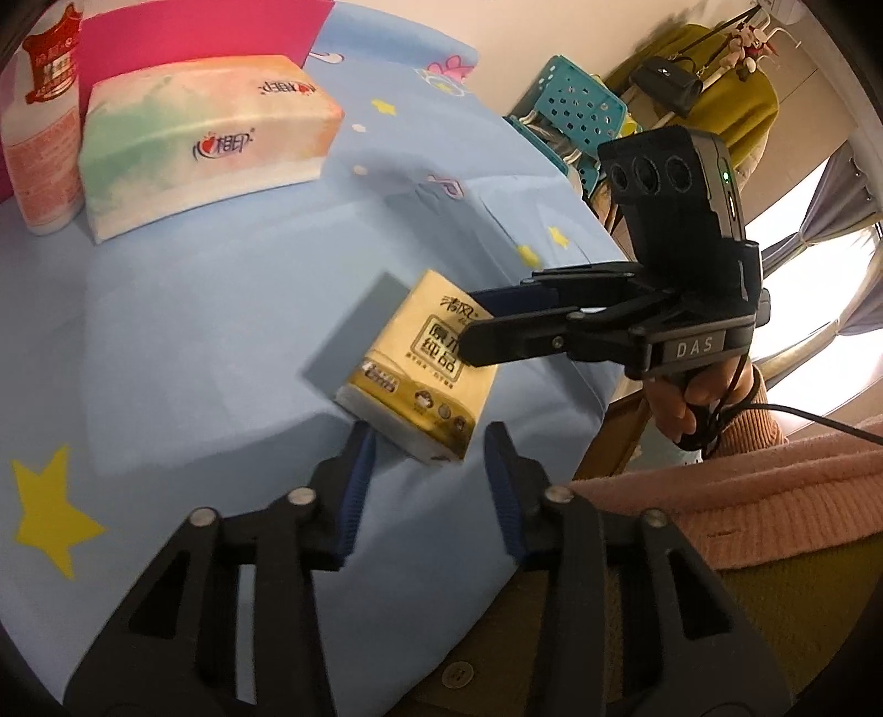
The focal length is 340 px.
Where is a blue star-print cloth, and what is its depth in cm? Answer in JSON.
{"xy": [193, 330], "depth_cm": 10.9}
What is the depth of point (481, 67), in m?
0.485
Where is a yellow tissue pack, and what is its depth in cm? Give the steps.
Pixel: (424, 380)
Endpoints: (380, 333), (483, 406)
Apparent size = √((483 − 380)² + (406 − 333)²) = 126 px
Physical size ≈ 5.0 cm
Distance from the camera = focal length × physical size / apparent size = 340 × 5.0 / 126 = 13.5 cm
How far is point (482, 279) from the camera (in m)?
0.207
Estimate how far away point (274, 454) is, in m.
0.109
